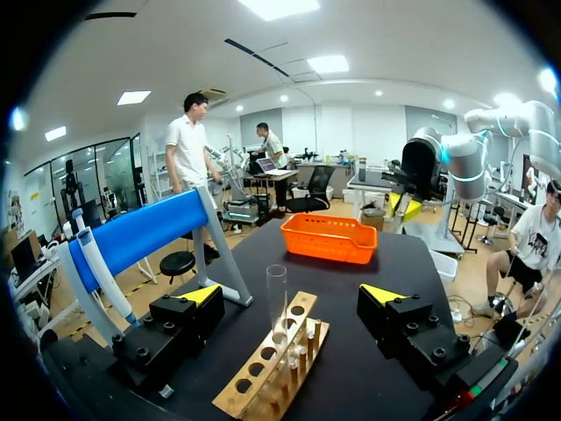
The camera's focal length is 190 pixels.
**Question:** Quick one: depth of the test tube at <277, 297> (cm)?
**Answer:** approx. 19cm

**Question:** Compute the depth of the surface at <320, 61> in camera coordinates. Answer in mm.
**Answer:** approx. 2077mm

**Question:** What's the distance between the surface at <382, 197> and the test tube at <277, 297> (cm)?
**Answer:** approx. 318cm

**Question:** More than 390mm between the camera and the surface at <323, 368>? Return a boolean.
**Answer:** false

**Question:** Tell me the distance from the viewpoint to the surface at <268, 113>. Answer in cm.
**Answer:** approx. 529cm

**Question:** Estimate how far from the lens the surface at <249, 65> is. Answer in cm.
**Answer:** approx. 217cm

